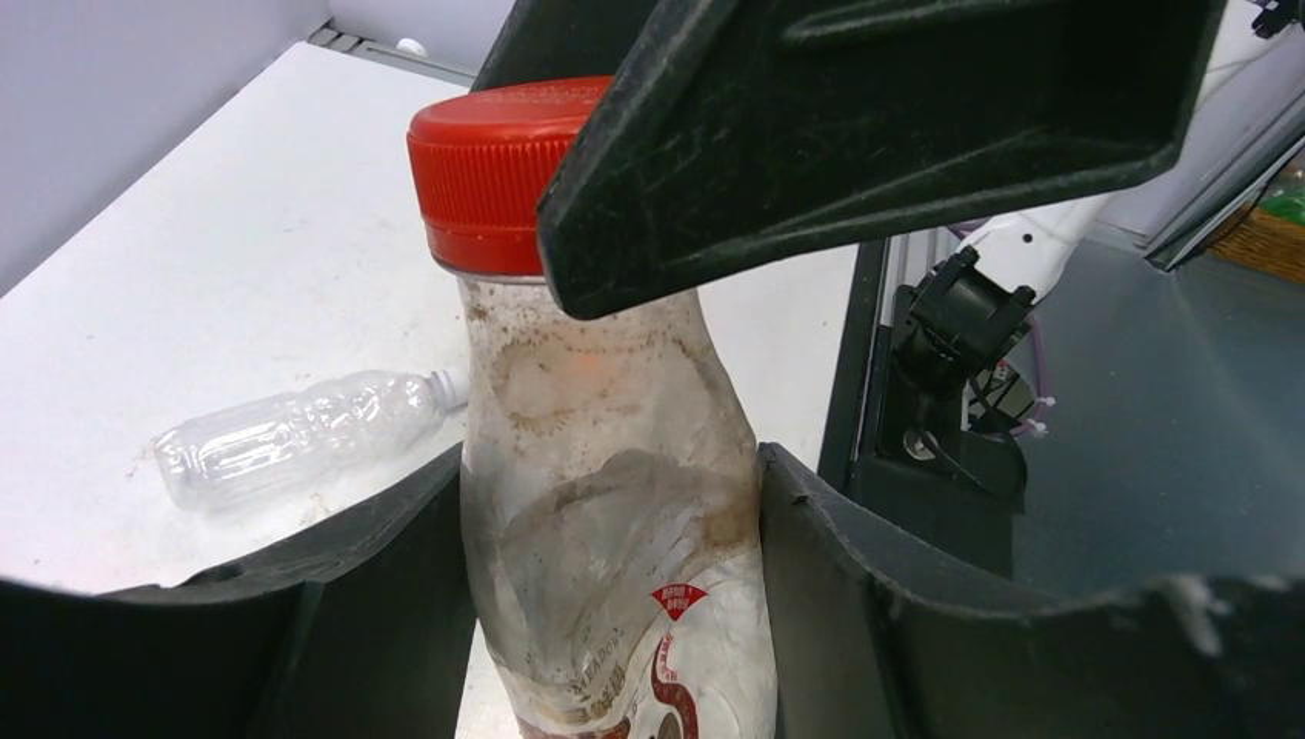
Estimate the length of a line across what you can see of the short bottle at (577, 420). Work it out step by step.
True size ≈ 4.5 cm
Edge pixels: (466, 436), (736, 398)
Apparent size = sqrt((736 - 466)^2 + (436 - 398)^2) = 273 px
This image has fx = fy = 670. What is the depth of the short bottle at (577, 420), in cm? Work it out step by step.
Distance from the camera = focal length * true size / apparent size = 670 * 4.5 / 273 = 11.0 cm
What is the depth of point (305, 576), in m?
0.073
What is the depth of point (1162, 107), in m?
0.079
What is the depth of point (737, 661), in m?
0.121
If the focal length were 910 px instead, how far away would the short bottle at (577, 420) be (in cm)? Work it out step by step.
Distance from the camera = focal length * true size / apparent size = 910 * 4.5 / 273 = 15.0 cm
